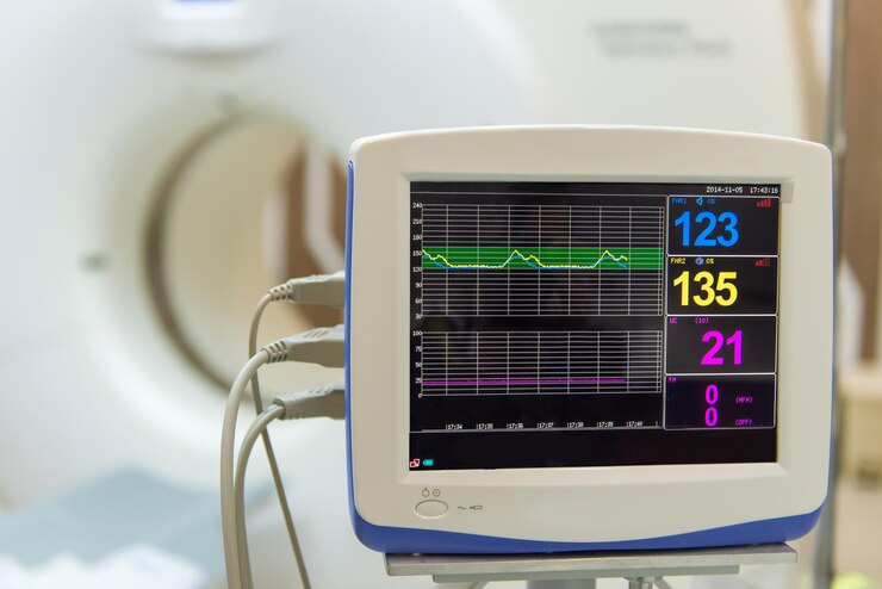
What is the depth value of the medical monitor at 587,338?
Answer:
823 mm
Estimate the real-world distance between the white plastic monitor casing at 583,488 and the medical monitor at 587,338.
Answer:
99 mm
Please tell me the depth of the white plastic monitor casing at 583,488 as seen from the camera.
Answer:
813 mm
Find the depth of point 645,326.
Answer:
824 mm
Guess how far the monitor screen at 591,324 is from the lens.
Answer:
823 mm
